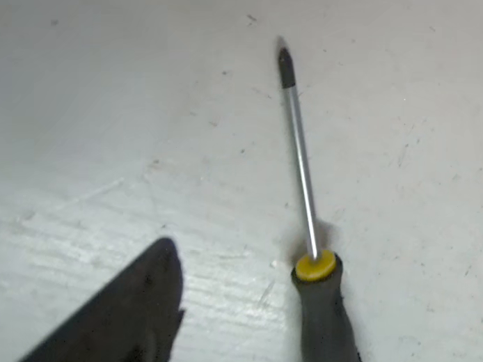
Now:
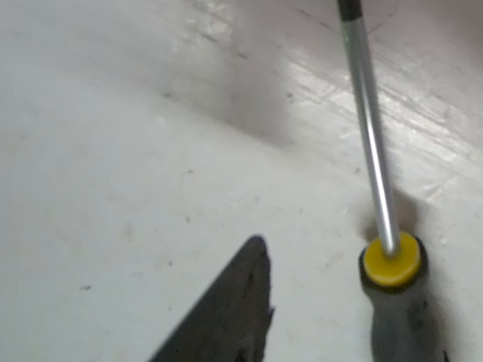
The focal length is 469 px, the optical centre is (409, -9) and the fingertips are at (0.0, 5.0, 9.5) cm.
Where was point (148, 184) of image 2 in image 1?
[129, 245]
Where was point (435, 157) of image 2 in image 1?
[337, 186]
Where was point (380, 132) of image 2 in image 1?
[303, 169]
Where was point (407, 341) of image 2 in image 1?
[332, 327]
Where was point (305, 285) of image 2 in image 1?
[243, 326]
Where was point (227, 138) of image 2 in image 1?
[193, 195]
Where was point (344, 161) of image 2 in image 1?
[279, 199]
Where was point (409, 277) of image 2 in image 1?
[329, 271]
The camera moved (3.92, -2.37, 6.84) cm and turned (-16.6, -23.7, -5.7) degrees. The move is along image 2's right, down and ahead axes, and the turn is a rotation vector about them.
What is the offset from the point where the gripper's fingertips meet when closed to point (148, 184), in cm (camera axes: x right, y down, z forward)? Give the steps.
In image 1: (129, 245)
Lens distortion: small
Without the rotation = (129, 245) rotated by (16.6, 23.7, 5.7) degrees = (352, 53)
Shift in x = 352 - 148 = 204 px
Pixels from centre = 352 - 409 = -57 px
Depth = (focal length * move right - pixels from centre * move ahead) / shift = (469 * 3.92 - (-57) * 6.84) / 204 = (1838.48 - (-389.88)) / 204 = 2228.36 / 204 = 10.9 cm
Right of the camera: about -6.1 cm
Down from the camera: about 4.2 cm
From the fingertips = (right, down, depth) - fingertips = (-6.1, 4.2, 10.9) - (0.0, 5.0, 9.5) = (-6.1, -0.8, 1.4) cm
Would closing now pinch that exact spot? no
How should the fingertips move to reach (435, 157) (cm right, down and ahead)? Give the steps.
In image 1: (337, 186)
Lens distortion: small
Without the rotation = (337, 186) rotated by (16.6, 23.7, 5.7) degrees = (522, 43)
Shift in y = 43 - 157 = -114 px
Pixels from centre = 43 - (-9) = 52 px
Depth = (focal length * move down - pixels from centre * move ahead) / shift = (469 * (-2.37) - 52 * 6.84) / (-114) = (-1111.53 - 355.68) / (-114) = -1467.21 / (-114) = 12.9 cm
Right of the camera: about 0.7 cm
Down from the camera: about 4.3 cm
From the fingertips = (right, down, depth) - fingertips = (0.7, 4.3, 12.9) - (0.0, 5.0, 9.5) = (0.7, -0.7, 3.4) cm
Would closing now pinch that exact spot? no
